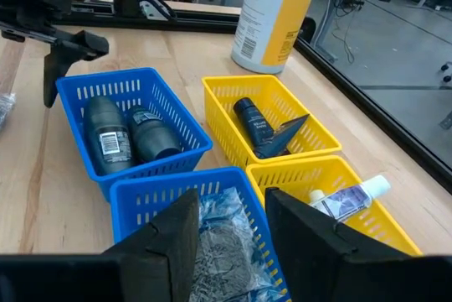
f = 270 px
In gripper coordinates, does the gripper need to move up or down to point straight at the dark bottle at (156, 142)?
Down

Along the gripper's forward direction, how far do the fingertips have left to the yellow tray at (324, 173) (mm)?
163 millimeters

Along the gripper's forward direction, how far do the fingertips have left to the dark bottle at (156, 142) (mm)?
158 millimeters

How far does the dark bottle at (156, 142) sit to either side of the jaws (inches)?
Left: 2.3 inches

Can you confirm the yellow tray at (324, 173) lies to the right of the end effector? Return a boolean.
True

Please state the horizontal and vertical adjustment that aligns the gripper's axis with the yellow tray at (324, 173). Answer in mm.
Right: 113 millimeters, down: 65 millimeters

